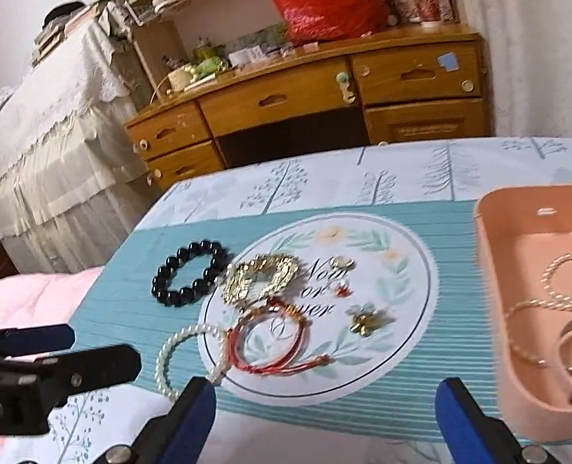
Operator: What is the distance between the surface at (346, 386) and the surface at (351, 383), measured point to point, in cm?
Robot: 0.4 cm
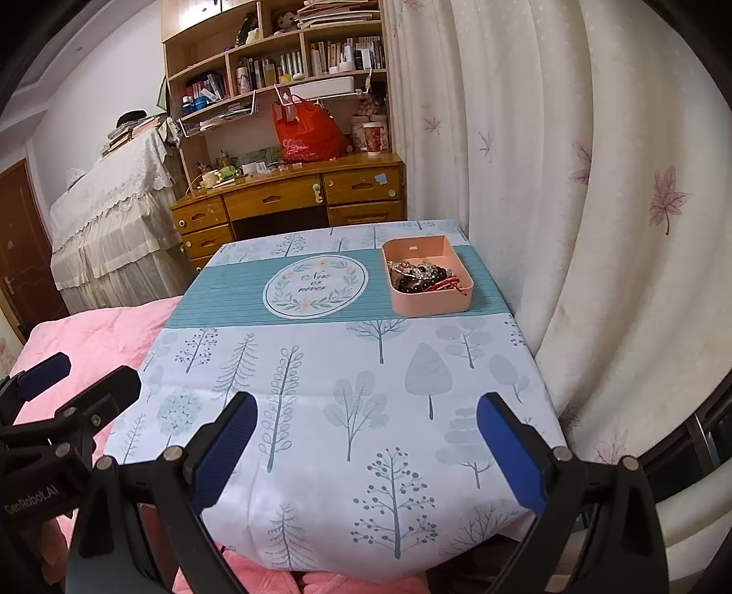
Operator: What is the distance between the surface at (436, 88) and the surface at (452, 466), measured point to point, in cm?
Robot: 90.5 cm
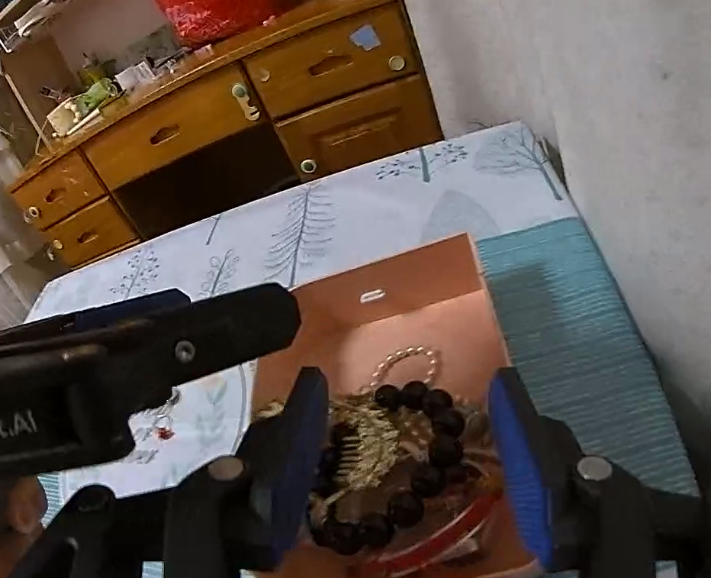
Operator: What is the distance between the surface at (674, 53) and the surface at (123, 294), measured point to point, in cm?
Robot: 50.4 cm
